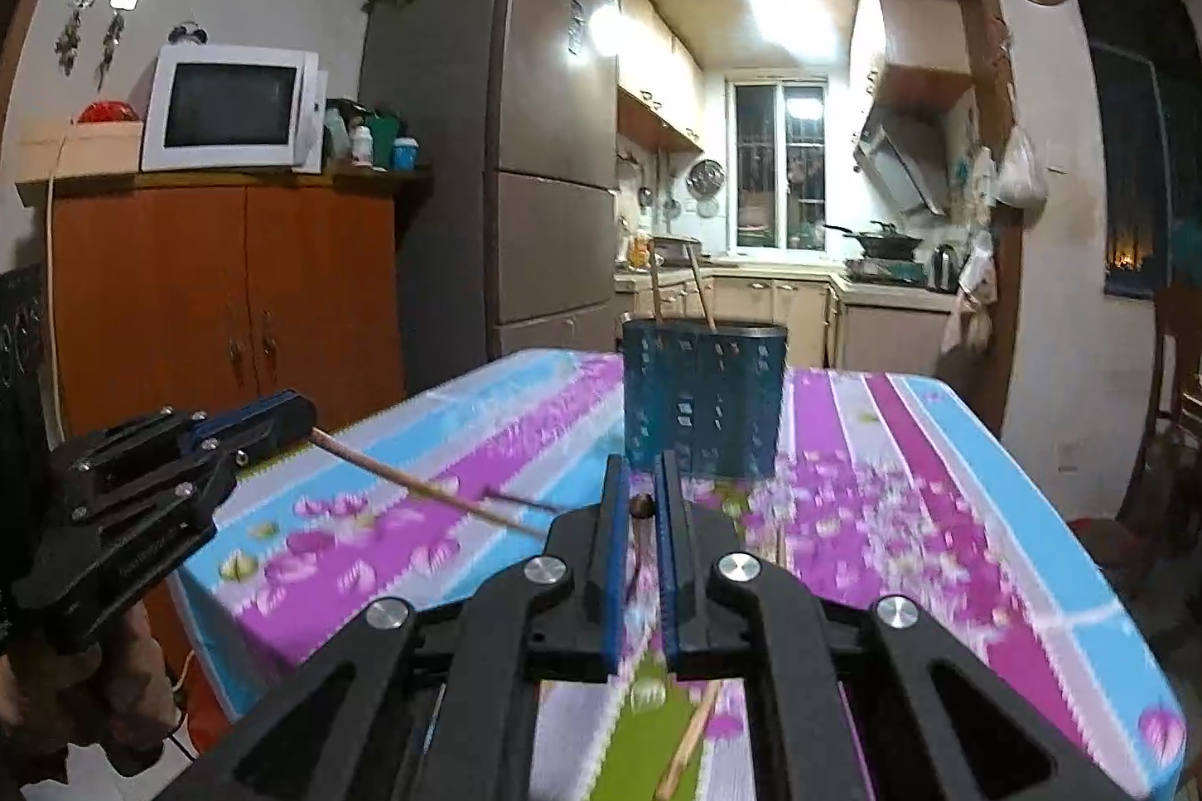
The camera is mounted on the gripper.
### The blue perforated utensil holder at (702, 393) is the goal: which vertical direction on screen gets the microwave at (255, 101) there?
down

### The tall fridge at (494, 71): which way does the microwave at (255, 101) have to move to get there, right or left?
right

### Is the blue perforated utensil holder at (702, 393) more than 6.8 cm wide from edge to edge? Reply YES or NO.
YES

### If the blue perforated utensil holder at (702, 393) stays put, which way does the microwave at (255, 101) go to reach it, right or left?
right

